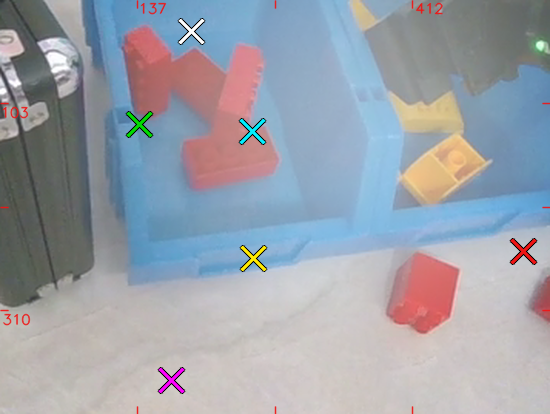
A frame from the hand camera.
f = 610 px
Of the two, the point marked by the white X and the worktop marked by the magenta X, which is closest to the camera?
worktop marked by the magenta X
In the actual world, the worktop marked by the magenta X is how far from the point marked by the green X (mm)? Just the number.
194
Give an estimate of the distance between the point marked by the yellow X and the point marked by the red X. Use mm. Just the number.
222
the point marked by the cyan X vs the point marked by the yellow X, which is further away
point marked by the cyan X
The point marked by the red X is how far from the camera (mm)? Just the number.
483
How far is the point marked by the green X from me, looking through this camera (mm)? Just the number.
453
